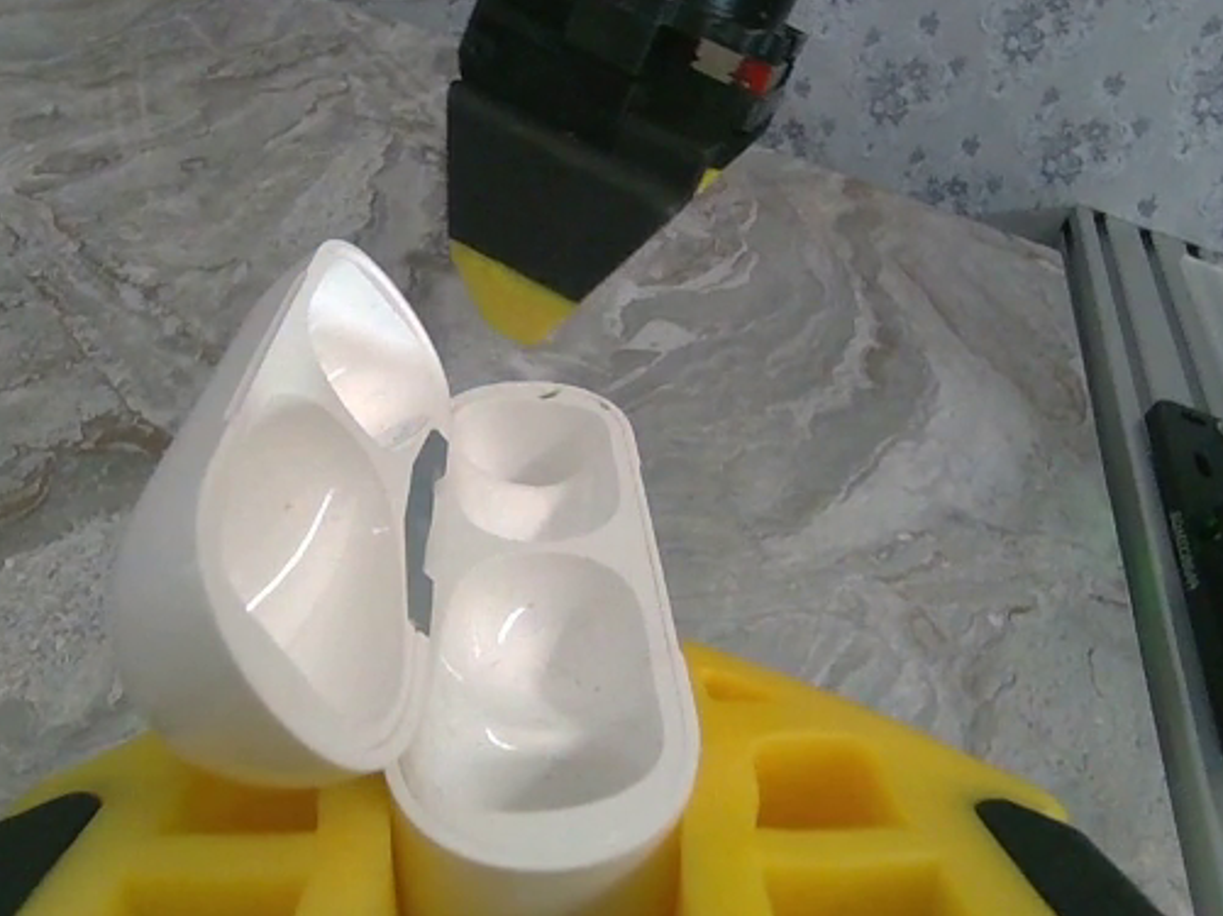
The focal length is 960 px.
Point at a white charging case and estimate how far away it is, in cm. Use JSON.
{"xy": [484, 658], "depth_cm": 7.2}
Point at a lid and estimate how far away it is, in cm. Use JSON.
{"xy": [272, 594], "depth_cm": 6.0}
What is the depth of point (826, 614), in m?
0.326
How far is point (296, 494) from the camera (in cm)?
6.8
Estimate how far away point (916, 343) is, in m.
0.465
